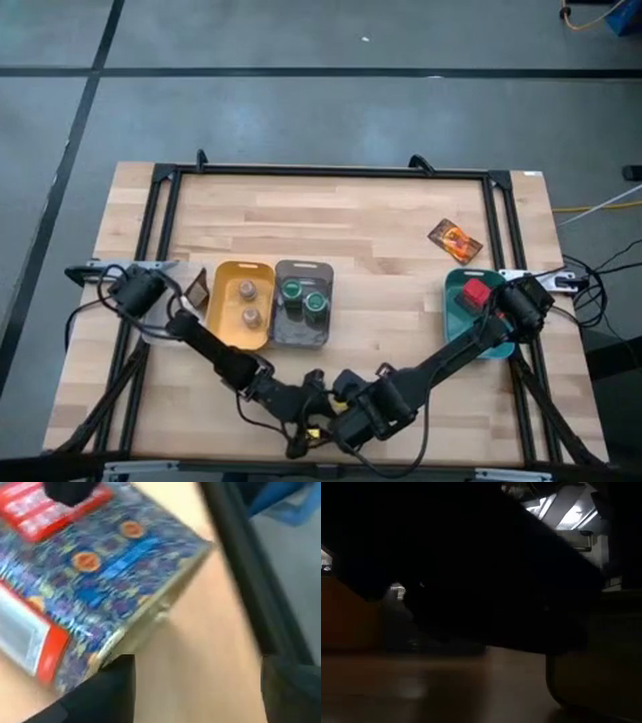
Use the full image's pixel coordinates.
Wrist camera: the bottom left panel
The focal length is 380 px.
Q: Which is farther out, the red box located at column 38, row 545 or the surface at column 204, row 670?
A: the surface at column 204, row 670
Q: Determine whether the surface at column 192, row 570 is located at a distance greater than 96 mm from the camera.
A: yep
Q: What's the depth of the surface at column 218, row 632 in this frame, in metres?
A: around 0.172 m
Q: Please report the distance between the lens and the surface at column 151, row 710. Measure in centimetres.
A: around 13.4 cm
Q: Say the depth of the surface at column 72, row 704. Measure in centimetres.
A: around 7.1 cm
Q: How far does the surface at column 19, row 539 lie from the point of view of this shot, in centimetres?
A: around 9.9 cm
